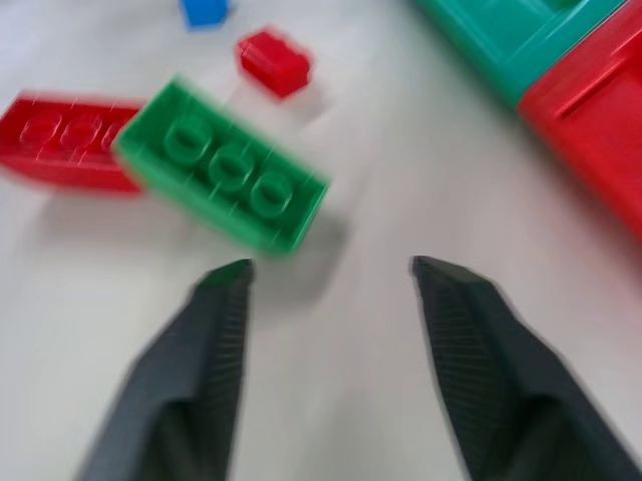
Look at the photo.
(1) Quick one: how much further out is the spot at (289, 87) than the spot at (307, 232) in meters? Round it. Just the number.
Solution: 0.04
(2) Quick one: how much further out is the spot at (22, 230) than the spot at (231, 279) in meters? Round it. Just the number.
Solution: 0.06
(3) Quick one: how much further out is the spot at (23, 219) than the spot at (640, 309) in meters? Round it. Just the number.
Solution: 0.03
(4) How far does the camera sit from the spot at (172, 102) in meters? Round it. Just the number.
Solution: 0.13
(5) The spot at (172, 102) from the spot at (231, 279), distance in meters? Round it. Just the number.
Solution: 0.08
